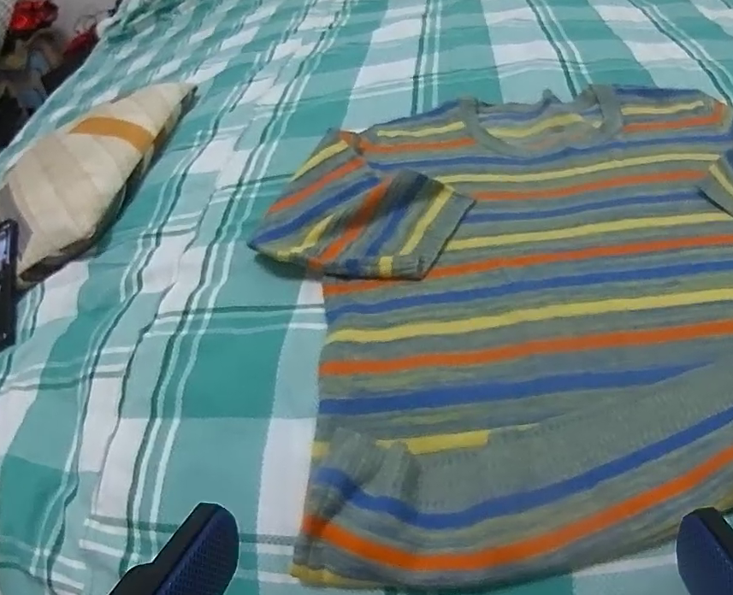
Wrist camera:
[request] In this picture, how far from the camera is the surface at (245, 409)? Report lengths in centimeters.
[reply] about 36.4 cm
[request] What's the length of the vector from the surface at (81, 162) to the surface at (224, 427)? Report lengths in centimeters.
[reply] about 48.2 cm
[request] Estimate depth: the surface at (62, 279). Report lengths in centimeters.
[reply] about 55.4 cm
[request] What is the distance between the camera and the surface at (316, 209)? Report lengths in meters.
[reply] about 0.454 m
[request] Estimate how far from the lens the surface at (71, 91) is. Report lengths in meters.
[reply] about 1.206 m
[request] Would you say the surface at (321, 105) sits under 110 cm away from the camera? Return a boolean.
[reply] true
